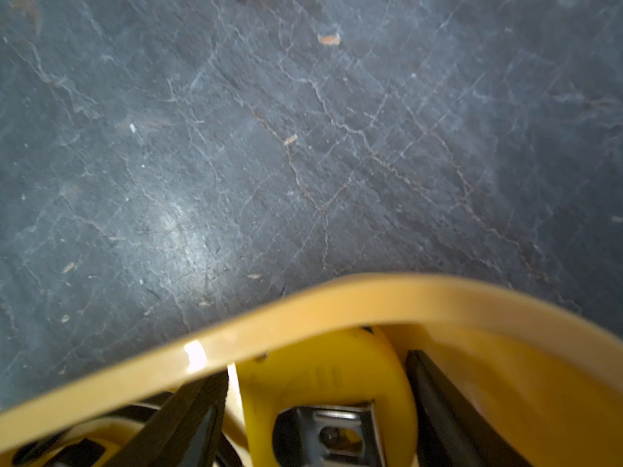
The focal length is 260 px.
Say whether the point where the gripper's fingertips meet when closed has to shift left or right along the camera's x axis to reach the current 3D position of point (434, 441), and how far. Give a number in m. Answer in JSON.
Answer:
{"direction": "right", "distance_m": 0.026}

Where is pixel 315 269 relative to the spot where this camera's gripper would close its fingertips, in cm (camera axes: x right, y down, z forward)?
(0.0, -3.5, 0.8)

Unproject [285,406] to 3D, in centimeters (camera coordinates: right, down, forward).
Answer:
(-0.7, 4.4, 7.4)

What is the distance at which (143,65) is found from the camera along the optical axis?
0.11 metres

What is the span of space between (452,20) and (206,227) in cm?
12.1

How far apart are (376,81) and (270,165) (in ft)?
0.17

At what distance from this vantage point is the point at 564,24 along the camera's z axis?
0.09 metres

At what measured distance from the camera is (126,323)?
0.379 ft

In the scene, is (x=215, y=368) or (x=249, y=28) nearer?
(x=215, y=368)

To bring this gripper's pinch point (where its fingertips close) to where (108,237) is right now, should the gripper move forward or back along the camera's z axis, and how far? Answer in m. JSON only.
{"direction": "forward", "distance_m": 0.019}

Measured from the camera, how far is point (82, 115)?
4.51 inches

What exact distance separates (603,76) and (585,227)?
0.05m

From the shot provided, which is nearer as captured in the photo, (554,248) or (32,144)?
(554,248)

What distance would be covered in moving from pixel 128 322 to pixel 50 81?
0.11 metres

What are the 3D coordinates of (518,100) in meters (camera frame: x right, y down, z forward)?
(0.076, -0.045, 0.093)

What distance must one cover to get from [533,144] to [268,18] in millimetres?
111

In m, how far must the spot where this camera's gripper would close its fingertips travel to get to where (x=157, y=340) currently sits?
0.07

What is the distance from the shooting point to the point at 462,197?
0.318ft

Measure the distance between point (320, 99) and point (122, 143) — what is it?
87 mm

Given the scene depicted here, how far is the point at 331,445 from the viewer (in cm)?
7.1

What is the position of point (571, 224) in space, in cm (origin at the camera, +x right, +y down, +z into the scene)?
(9.4, -0.3, 9.3)

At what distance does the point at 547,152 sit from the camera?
0.09 m

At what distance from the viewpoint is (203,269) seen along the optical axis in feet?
0.36

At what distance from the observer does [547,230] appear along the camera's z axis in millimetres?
94
